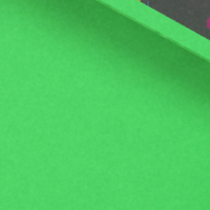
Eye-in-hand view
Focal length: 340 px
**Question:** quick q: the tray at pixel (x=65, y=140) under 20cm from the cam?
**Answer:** Yes

